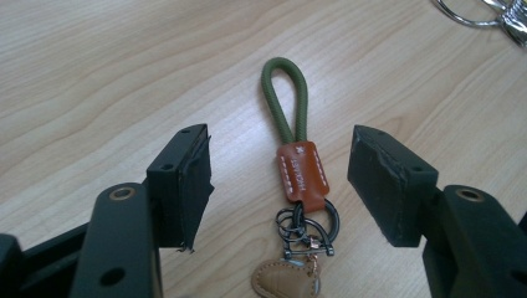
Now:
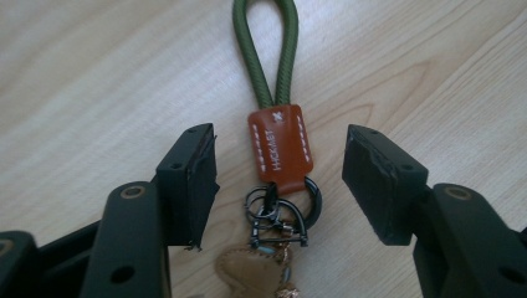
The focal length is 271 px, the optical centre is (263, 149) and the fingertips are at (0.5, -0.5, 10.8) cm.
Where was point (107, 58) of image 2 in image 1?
[164, 108]
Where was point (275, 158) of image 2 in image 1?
[300, 180]
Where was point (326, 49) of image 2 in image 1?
[327, 107]
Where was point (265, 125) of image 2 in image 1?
[291, 155]
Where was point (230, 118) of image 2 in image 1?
[260, 154]
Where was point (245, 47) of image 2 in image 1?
[271, 101]
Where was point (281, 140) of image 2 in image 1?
[304, 167]
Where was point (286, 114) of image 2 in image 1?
[306, 148]
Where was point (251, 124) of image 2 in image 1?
[279, 156]
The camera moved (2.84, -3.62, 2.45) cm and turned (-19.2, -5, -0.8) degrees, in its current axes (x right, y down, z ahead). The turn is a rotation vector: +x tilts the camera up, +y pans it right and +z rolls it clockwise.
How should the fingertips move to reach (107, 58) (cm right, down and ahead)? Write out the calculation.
In image 1: (164, 108)
Lens distortion: small
With the camera's turn undone = (164, 108) rotated by (19.2, 5, 0.8) degrees = (182, 8)
Shift in x = 182 − 107 = 75 px
Pixels from centre = 182 − 263 = -81 px
Depth = (focal length × move right − pixels from centre × move ahead) / shift = (271 × 2.84 − (-81) × 2.45) / 75 = (769.64 − (-198.45)) / 75 = 968.09 / 75 = 12.9 cm
Right of the camera = (x − centre x) × depth / focal length = (107 − 263) × 12.9 / 271 = -7.4 cm
Down from the camera = (y − centre y) × depth / focal length = (58 − 149) × 12.9 / 271 = -4.3 cm
From the fingertips = (right, down, depth) − fingertips = (-7.4, -4.3, 12.9) − (0.5, -0.5, 10.8) = (-7.9, -3.8, 2.1) cm
Would the fingertips close on that exact spot? no
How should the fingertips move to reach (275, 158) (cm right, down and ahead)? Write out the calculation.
In image 1: (300, 180)
Lens distortion: small
With the camera's turn undone = (300, 180) rotated by (19.2, 5, 0.8) degrees = (326, 88)
Shift in y = 88 − 158 = -70 px
Pixels from centre = 88 − 149 = -61 px
Depth = (focal length × move down − pixels from centre × move ahead) / shift = (271 × (-3.62) − (-61) × 2.45) / (-70) = (-981.02 − (-149.45)) / (-70) = -831.57 / (-70) = 11.9 cm
Right of the camera = (x − centre x) × depth / focal length = (275 − 263) × 11.9 / 271 = 0.5 cm
Down from the camera = (y − centre y) × depth / focal length = (158 − 149) × 11.9 / 271 = 0.4 cm
From the fingertips = (right, down, depth) − fingertips = (0.5, 0.4, 11.9) − (0.5, -0.5, 10.8) = (0.0, 0.9, 1.1) cm
Would the fingertips close on that exact spot? maybe
